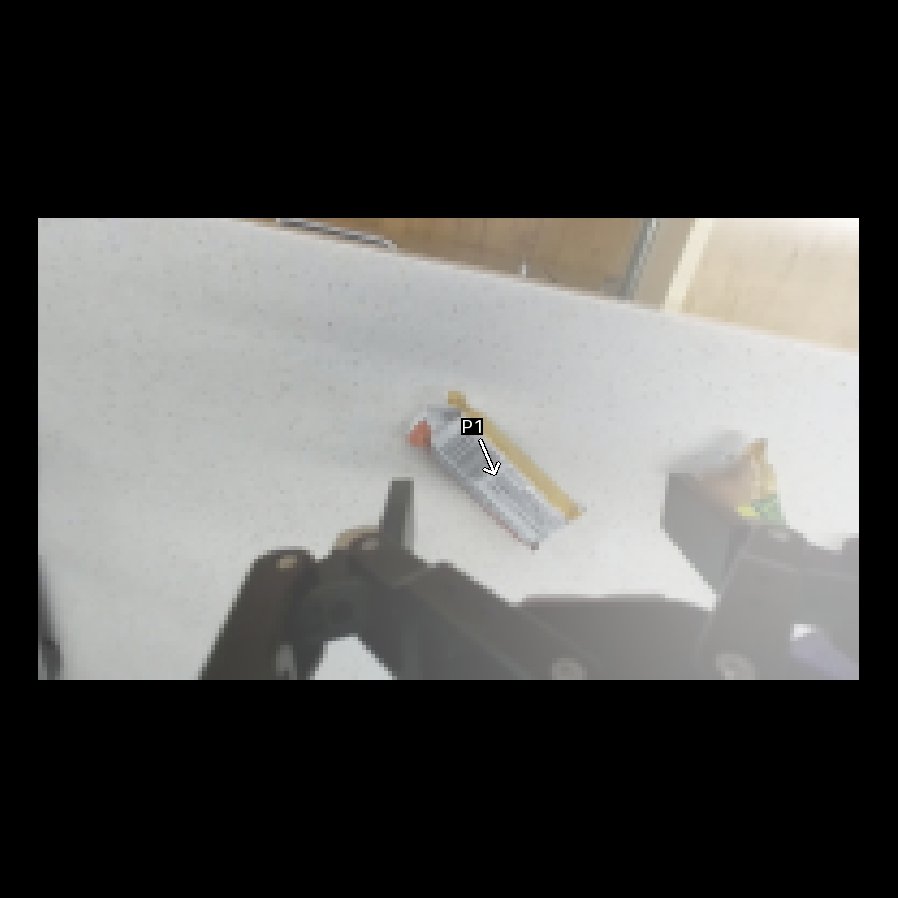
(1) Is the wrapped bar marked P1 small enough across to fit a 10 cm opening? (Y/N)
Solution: Y
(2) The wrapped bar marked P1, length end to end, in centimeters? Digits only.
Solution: 11.5
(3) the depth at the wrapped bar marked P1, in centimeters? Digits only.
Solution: 29.0
